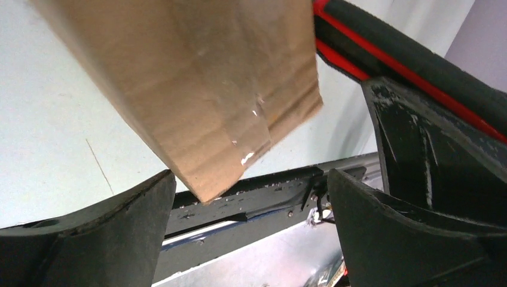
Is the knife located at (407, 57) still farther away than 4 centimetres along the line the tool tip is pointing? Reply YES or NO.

NO

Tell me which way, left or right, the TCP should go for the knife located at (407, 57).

Right

